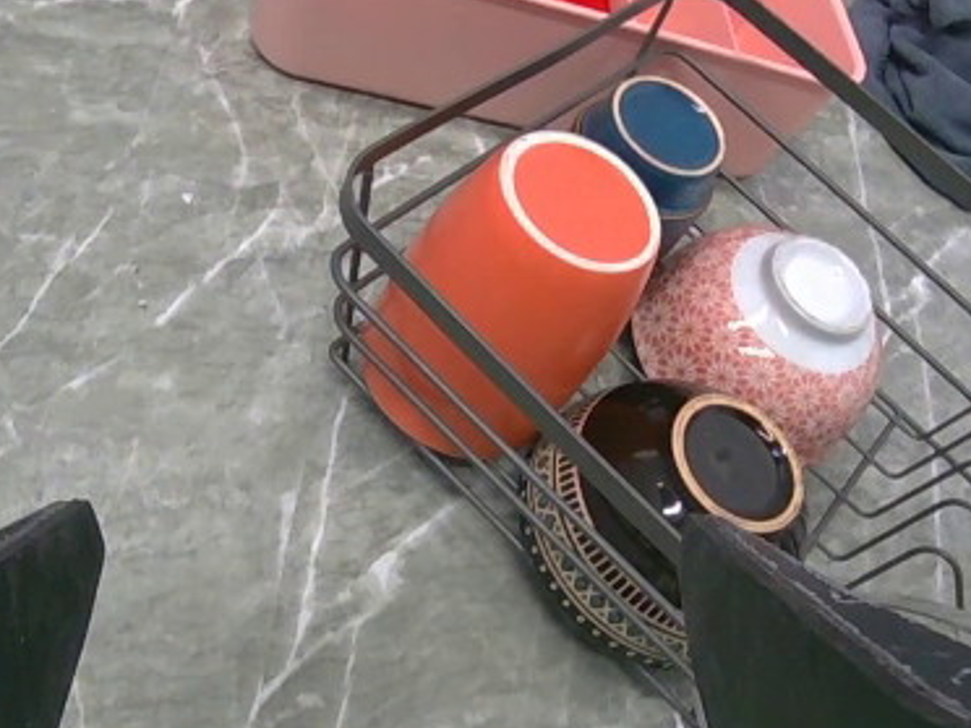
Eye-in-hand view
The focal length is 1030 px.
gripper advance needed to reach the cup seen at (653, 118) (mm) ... 260
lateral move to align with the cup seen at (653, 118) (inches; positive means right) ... 3.6
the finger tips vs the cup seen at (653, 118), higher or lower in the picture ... lower
